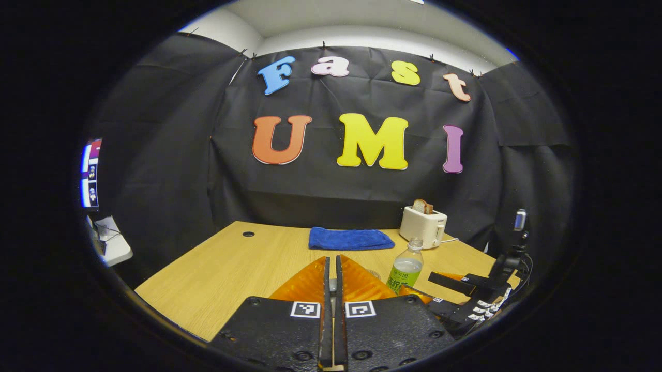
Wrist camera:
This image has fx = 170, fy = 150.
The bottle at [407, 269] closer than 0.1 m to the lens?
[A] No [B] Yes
A
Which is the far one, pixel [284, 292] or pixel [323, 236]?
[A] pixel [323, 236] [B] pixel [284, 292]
A
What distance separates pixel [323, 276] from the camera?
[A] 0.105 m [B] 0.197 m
A
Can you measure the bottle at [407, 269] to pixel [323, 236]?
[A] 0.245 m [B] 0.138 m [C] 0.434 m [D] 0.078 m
C
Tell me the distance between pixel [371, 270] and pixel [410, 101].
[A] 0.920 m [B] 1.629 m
A
